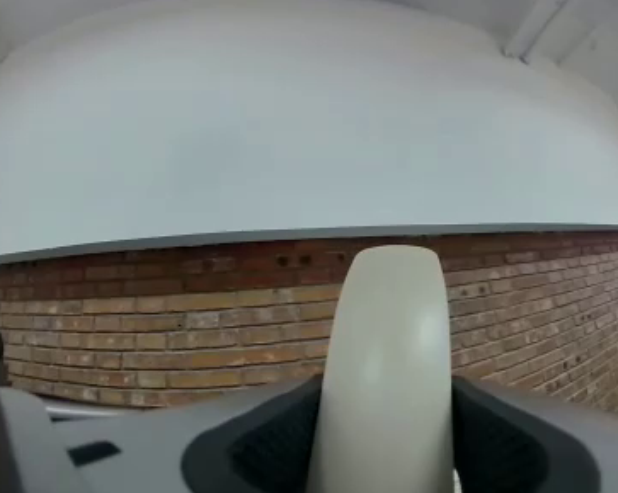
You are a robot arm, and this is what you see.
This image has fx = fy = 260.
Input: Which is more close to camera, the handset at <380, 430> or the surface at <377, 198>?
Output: the handset at <380, 430>
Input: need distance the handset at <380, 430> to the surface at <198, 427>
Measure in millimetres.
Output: 62 millimetres
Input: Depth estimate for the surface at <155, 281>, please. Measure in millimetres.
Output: 871 millimetres
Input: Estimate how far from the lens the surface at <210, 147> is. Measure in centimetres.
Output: 86.9 centimetres
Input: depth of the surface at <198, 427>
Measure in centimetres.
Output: 6.5 centimetres
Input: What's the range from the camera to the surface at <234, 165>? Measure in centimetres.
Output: 84.4 centimetres
